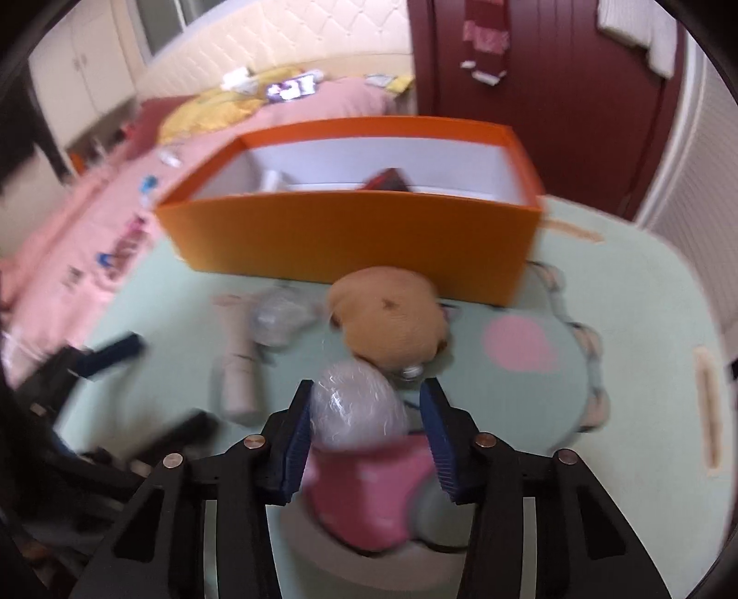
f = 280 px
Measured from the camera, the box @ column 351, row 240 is 0.14 m away.
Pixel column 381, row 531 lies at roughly 0.09 m from the camera.
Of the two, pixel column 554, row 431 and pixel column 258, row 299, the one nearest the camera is pixel column 554, row 431.
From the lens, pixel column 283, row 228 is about 0.14 m away.
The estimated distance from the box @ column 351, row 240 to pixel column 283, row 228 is 0.04 m.
